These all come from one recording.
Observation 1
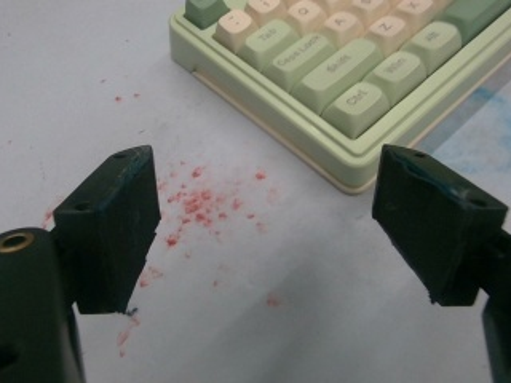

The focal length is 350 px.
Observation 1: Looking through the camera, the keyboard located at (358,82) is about 15.0 cm away.
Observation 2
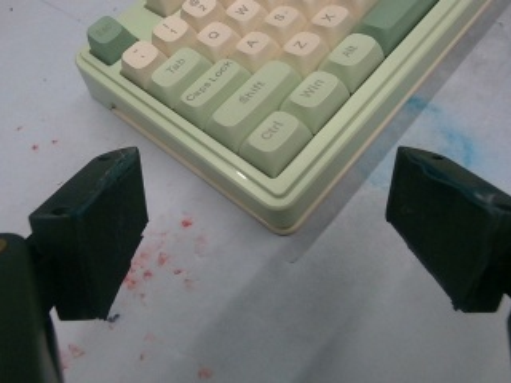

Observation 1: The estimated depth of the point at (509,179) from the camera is 14.2 cm.
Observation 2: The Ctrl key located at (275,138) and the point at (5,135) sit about 17.5 cm from each other.
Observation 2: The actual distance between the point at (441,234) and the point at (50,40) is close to 27.3 cm.
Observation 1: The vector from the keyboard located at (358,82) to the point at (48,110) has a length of 18.8 cm.
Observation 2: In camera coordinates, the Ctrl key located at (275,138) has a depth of 12.3 cm.
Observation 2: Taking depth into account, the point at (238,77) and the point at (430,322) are 11.3 cm apart.
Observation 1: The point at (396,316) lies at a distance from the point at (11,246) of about 11.9 cm.
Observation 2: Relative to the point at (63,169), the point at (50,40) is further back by 6.4 cm.
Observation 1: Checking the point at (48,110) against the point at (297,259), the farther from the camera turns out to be the point at (48,110).
